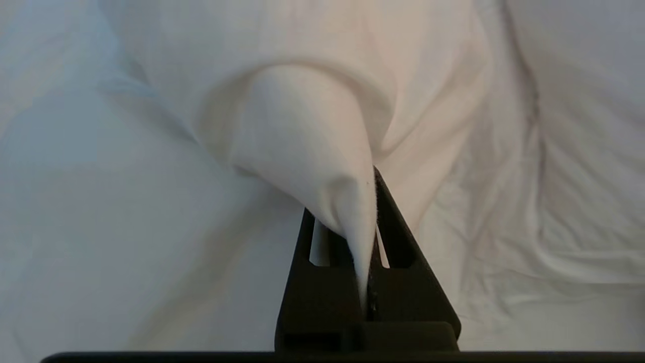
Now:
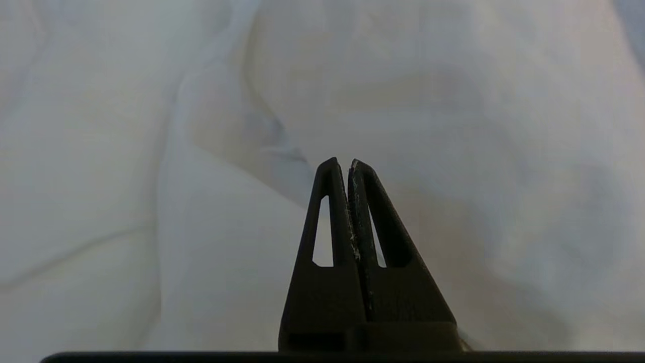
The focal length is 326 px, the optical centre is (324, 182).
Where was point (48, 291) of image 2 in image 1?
out of view
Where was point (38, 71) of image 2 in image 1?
out of view
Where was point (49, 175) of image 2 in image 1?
out of view
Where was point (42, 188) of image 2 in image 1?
out of view
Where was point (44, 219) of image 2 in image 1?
out of view
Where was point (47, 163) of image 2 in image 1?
out of view
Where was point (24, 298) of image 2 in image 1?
out of view
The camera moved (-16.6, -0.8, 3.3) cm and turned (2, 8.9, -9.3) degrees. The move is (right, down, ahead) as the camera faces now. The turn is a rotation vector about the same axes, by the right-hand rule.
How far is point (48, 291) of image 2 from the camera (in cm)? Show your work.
Same point in image 1: out of view, so can't triangulate
Depth by eye ≈ 19.0 cm
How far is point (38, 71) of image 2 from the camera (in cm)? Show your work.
Same point in image 1: out of view, so can't triangulate
Depth by eye ≈ 22.9 cm
